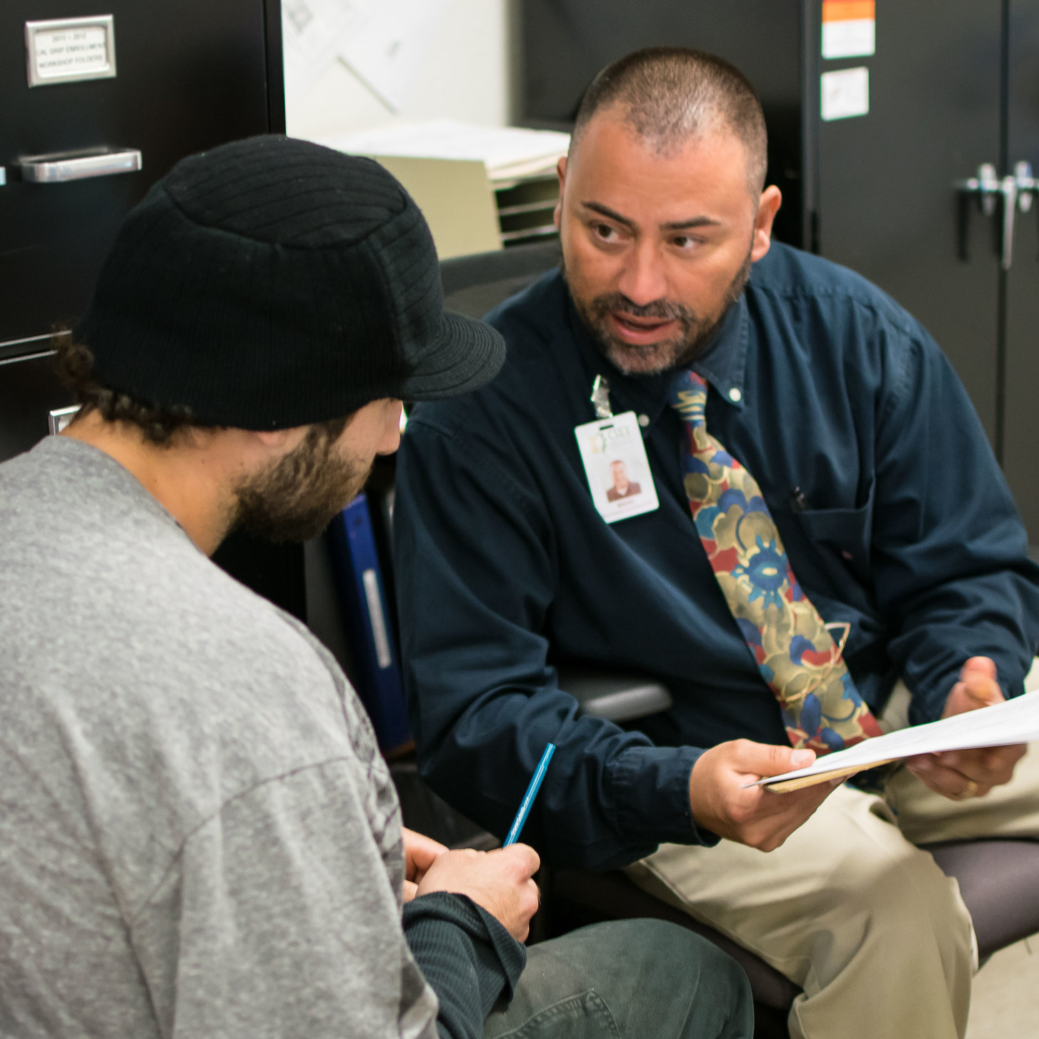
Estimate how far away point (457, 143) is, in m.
2.521
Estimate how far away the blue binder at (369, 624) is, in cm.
239.5
